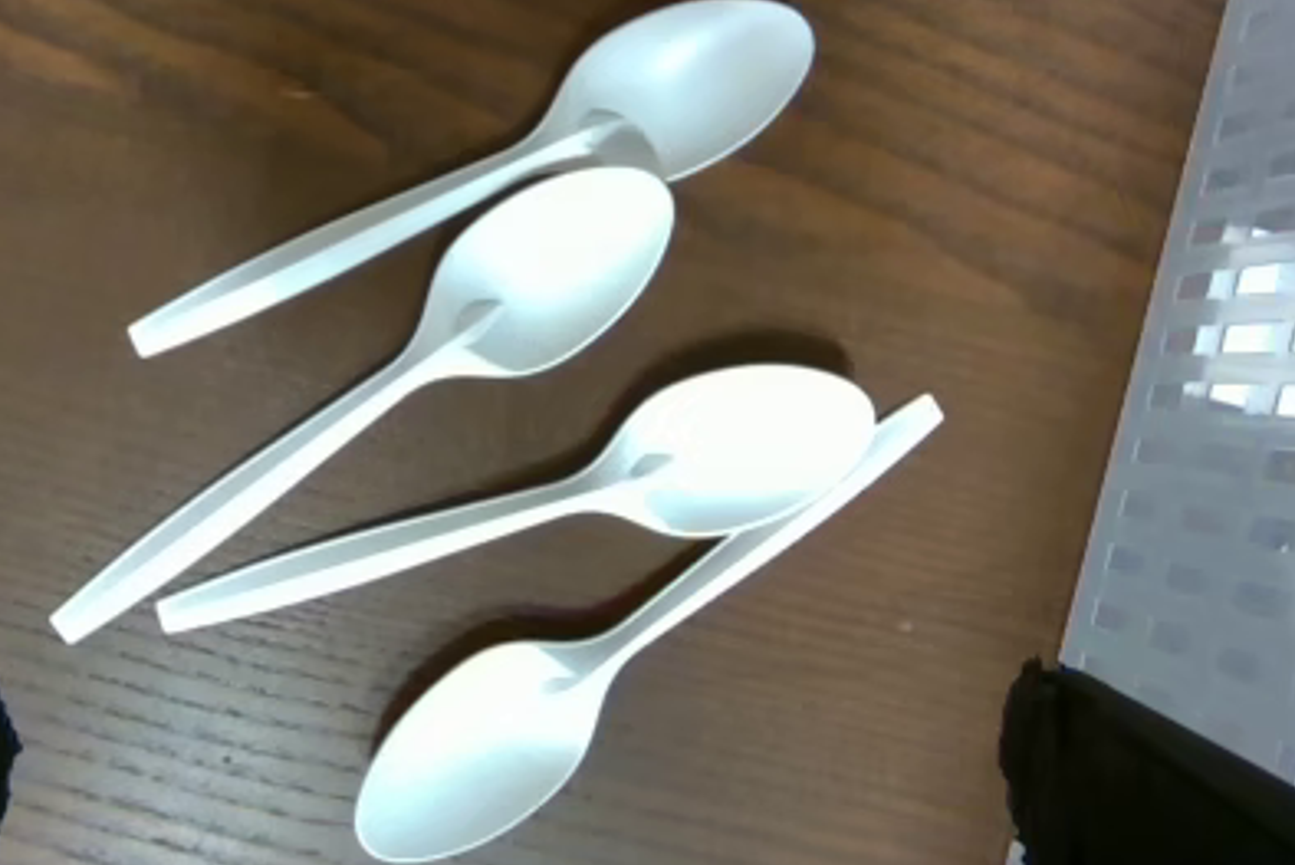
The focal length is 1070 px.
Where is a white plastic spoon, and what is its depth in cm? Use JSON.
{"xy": [695, 70], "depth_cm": 24.5}
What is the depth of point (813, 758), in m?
0.260
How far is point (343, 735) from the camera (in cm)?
24.8
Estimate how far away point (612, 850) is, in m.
0.255
